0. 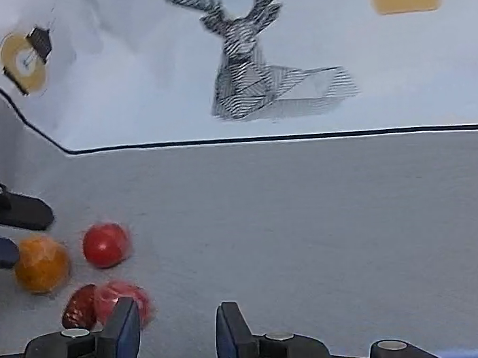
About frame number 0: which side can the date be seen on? left
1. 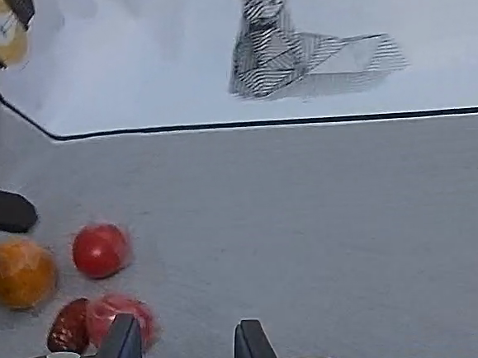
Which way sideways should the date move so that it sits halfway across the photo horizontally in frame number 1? right
